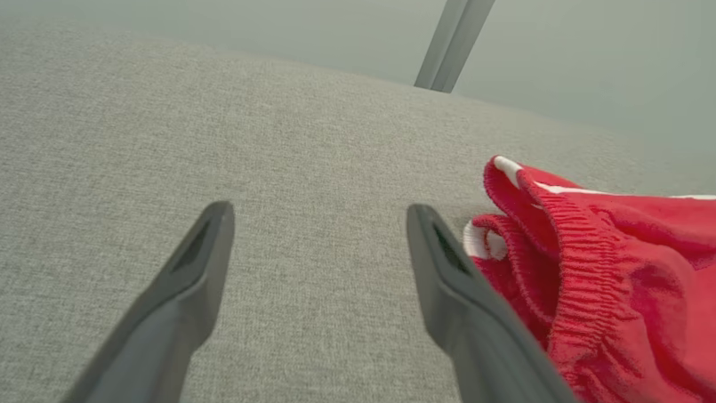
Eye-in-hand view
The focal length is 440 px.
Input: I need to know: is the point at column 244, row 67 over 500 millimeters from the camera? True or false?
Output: false
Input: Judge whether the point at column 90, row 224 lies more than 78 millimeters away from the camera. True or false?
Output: true
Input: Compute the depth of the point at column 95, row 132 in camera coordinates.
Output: about 227 millimeters
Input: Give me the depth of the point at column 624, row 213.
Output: about 209 millimeters
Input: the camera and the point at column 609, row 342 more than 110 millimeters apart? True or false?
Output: true
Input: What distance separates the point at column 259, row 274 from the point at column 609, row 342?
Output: about 138 millimeters
